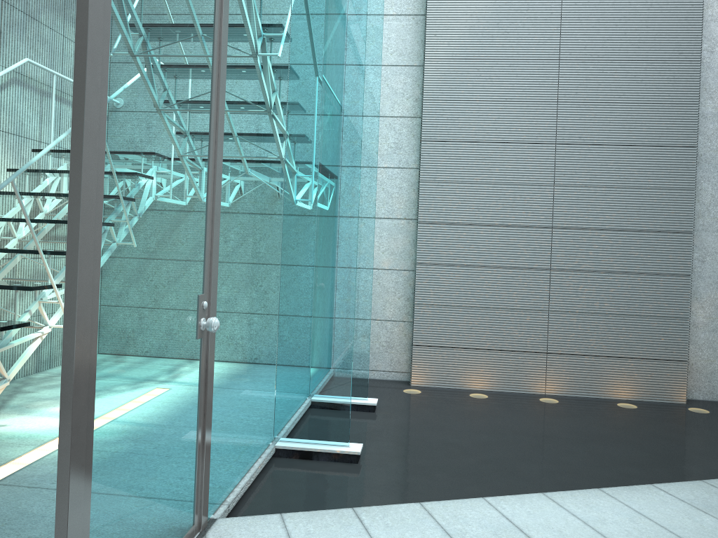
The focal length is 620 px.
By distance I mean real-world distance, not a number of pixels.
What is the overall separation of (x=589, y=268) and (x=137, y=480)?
148 inches

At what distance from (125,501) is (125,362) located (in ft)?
1.16

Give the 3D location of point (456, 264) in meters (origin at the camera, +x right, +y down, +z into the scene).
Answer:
(0.73, 0.13, 4.68)

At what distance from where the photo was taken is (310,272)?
3058mm

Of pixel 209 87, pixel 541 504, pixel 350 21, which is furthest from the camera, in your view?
pixel 350 21

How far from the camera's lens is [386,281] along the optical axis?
4914 millimetres

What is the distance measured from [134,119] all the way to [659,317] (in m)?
4.13

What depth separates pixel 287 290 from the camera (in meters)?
3.07

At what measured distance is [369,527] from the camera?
2.18 meters

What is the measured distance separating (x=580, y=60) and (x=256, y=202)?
3.10 metres

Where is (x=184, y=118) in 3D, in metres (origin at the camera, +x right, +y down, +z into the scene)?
(-0.51, -0.38, 1.82)

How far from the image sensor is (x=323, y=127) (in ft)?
10.0

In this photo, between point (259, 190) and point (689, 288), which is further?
point (689, 288)

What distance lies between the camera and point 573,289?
4586mm

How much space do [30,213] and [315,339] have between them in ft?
8.00

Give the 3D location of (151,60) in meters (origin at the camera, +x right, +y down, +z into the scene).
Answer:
(-0.53, -0.48, 1.59)

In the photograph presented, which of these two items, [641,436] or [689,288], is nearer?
[641,436]

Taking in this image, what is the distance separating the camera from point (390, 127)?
4.91 meters

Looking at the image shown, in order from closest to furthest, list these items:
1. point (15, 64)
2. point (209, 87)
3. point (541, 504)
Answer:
point (209, 87), point (541, 504), point (15, 64)

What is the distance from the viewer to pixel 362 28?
3035mm

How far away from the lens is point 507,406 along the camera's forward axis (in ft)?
13.8

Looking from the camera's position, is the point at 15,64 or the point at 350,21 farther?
the point at 15,64

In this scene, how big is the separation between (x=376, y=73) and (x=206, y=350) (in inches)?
97.1
